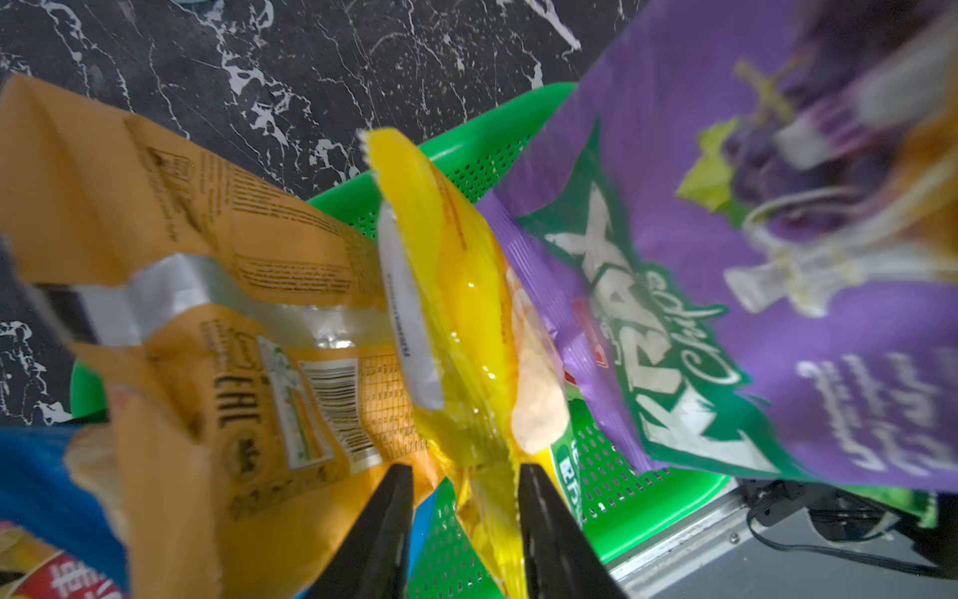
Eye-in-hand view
Input: How far away does the yellow chips bag at pixel <161, 227> sit from the point where this was shot? No need to be exact.
Output: approx. 4 in
Input: What's the vertical misalignment between the gripper heading and the green basket at pixel <633, 504>, seen in the wrist cam? No need to be exact.
Output: down: 5 in
Input: From the camera, how far is the green basket at pixel <633, 504>? No need to be exact.
Output: approx. 9 in
Input: Q: in the gripper's own frame, how should the end effector translate to align with the yellow chips bag at pixel <161, 227>? No need to be exact.
Output: left: 3 in, then up: 2 in
Input: Could you tell me how far to the left or right the green basket at pixel <633, 504> is from the fingers? No need to be exact.
Output: right: 4 in
